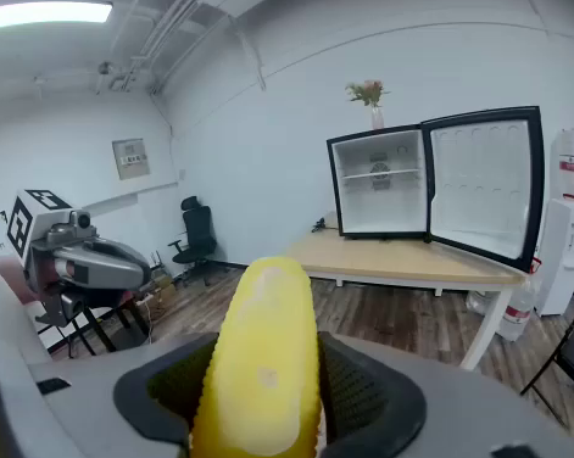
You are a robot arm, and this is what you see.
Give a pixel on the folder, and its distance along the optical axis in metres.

This photo doesn't show any folder.

Distance from point (173, 258) to the fridge at (379, 185)? Answer in metres.

2.46 m

